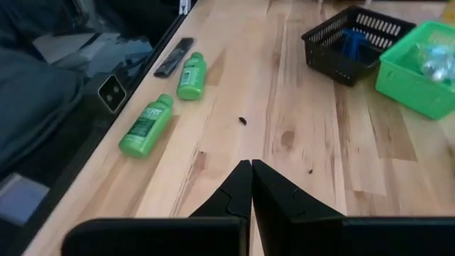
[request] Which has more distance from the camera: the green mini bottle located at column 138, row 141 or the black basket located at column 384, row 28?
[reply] The black basket is the farther one.
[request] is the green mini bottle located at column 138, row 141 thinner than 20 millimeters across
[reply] no
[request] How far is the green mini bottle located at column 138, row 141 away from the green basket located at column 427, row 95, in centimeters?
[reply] It's about 36.5 centimeters.
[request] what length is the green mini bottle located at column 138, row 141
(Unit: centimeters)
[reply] Around 10.0 centimeters, longest side.
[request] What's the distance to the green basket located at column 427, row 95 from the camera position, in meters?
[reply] I'd estimate 0.288 meters.
